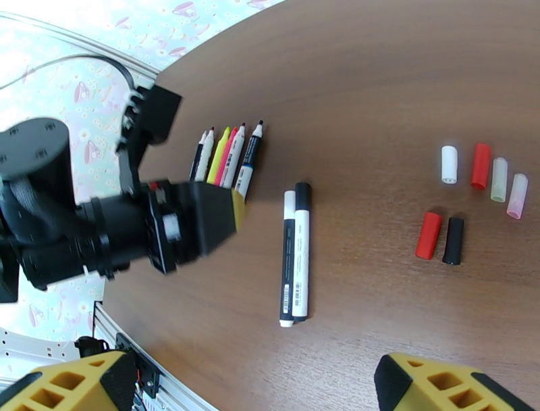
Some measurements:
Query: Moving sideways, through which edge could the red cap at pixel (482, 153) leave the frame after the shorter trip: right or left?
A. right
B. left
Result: A
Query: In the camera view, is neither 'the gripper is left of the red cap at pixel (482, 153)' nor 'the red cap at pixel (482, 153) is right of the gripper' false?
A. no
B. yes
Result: B
